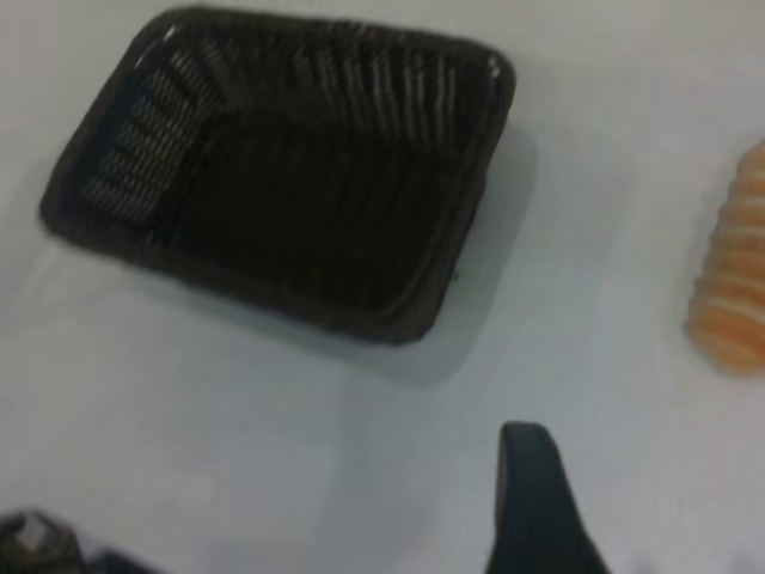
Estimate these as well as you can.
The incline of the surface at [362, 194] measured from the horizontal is 1°.
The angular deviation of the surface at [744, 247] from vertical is 71°.
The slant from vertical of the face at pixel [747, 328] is 75°.
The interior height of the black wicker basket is 10.4 cm.
